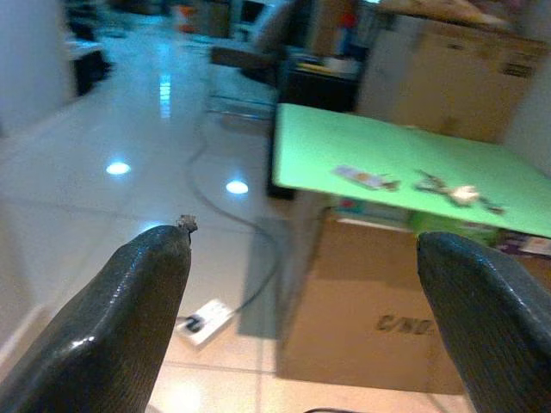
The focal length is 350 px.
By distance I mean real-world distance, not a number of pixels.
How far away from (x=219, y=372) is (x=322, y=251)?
1.437 ft

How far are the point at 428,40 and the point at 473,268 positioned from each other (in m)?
0.92

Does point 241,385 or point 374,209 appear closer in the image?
point 374,209

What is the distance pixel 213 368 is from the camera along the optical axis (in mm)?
839

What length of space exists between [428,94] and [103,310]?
968 millimetres

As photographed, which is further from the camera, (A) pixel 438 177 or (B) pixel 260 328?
(B) pixel 260 328

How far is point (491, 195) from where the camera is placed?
24.10 inches

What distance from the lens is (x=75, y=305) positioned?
0.06 metres

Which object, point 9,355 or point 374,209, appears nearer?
point 374,209

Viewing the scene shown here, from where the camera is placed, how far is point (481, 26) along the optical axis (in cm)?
85.2

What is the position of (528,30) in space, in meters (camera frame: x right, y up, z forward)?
(0.655, 0.475, 0.913)

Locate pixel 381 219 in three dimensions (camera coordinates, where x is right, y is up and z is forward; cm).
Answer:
(15.6, -1.7, 53.4)

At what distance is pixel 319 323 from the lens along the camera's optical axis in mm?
743

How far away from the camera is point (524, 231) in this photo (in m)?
0.53

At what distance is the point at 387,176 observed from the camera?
0.58 m

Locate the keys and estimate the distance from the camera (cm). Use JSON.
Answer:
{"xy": [448, 192], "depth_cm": 57.6}

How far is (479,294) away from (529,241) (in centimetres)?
58.6

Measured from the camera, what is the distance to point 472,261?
7.5cm
